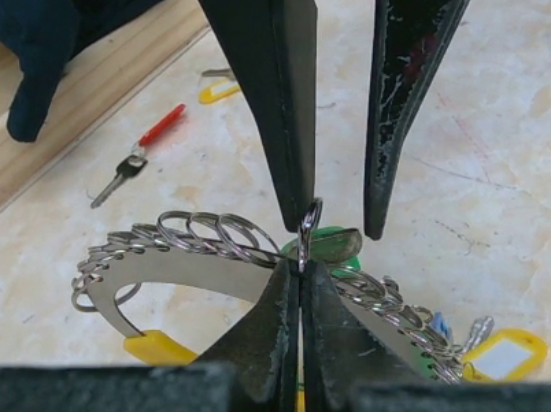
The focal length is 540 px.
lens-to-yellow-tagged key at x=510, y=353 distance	22.4cm
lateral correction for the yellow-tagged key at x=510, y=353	Right 8.7cm
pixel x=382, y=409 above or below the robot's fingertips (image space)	Below
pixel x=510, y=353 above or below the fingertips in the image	Below
